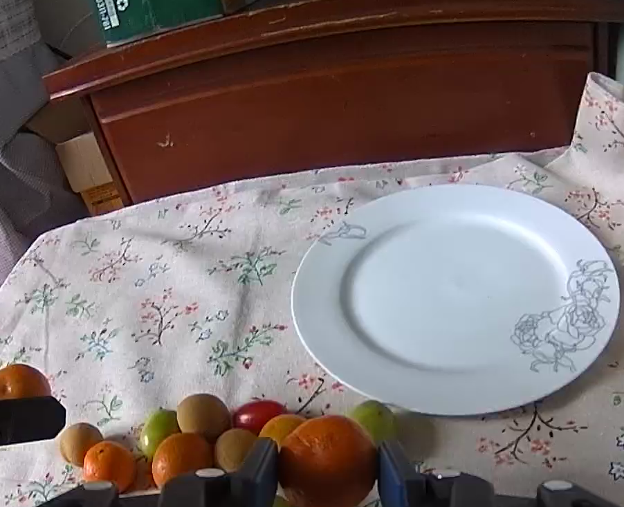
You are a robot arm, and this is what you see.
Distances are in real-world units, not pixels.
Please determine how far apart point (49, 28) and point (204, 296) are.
approximately 0.678 meters
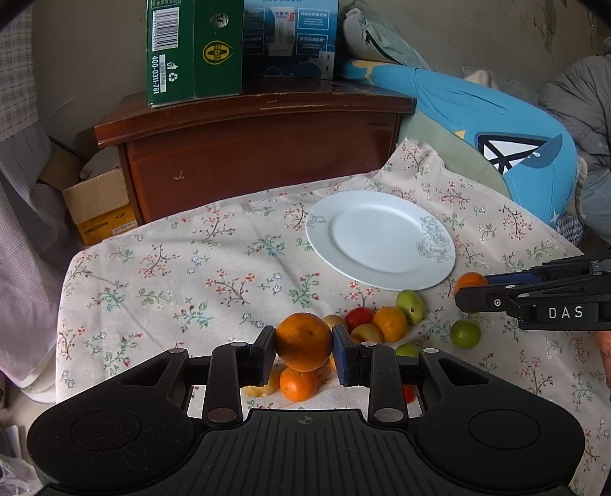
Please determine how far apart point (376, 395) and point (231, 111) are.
approximately 0.338 meters
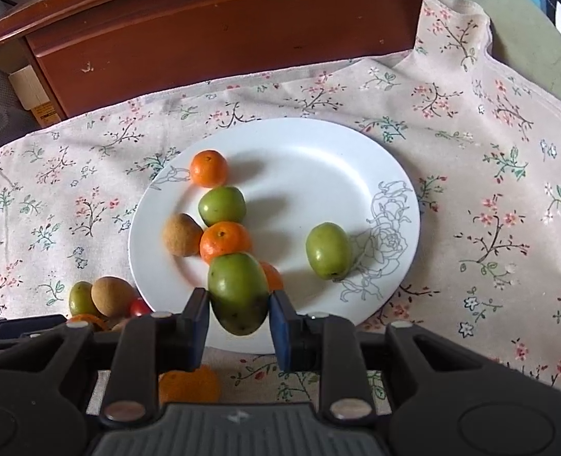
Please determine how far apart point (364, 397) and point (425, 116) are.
approximately 0.314 meters
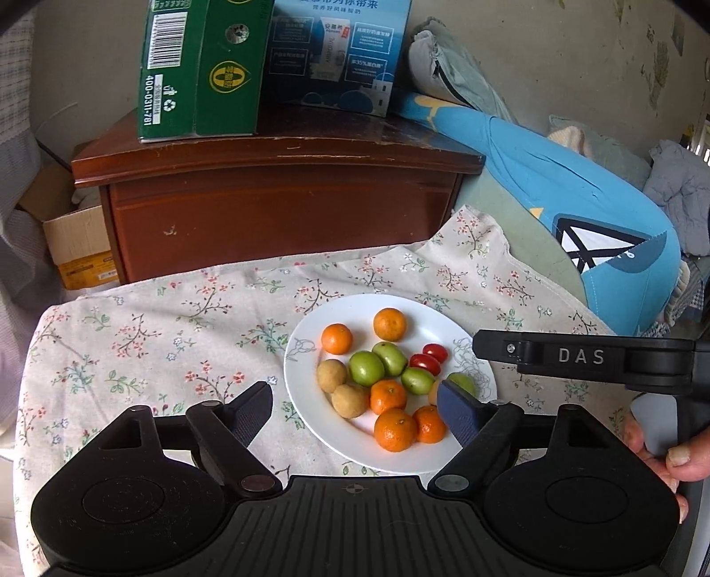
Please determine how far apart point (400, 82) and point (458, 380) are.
approximately 0.567 meters
